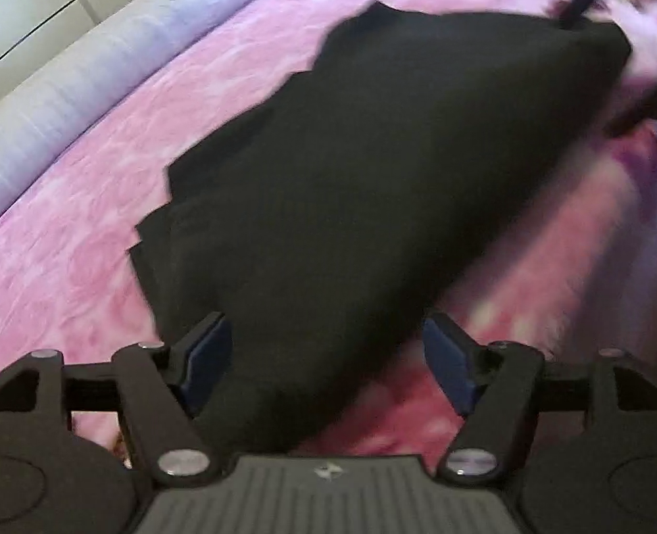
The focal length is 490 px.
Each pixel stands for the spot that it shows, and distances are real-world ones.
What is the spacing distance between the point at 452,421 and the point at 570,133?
0.502 ft

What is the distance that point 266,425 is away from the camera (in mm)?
196

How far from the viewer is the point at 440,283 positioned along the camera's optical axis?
215mm

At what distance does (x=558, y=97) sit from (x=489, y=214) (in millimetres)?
73

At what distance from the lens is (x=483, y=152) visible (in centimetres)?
21.9

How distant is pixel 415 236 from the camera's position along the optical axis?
8.53 inches

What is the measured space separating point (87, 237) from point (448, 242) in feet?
1.255

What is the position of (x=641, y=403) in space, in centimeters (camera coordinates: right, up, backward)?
(5.8, -2.7, -7.7)

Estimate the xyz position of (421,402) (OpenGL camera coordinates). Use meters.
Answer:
(0.036, -0.055, -0.192)

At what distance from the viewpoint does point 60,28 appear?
6.046 feet

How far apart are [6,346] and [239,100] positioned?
353 mm

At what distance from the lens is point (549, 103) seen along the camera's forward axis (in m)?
0.218

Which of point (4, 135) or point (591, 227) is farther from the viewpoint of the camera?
point (4, 135)

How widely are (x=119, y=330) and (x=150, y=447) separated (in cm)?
28.0

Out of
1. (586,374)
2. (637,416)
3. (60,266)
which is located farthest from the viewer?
(60,266)

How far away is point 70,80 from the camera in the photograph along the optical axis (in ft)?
2.387

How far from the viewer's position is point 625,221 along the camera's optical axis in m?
0.206

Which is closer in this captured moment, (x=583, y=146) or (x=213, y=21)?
(x=583, y=146)

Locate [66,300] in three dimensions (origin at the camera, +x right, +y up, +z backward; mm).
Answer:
(-228, -34, -392)

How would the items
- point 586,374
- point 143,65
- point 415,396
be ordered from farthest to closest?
point 143,65 → point 415,396 → point 586,374

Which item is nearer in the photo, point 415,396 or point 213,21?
point 415,396

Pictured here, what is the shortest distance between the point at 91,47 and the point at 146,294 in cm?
67.7

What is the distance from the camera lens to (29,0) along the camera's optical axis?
171.0 centimetres
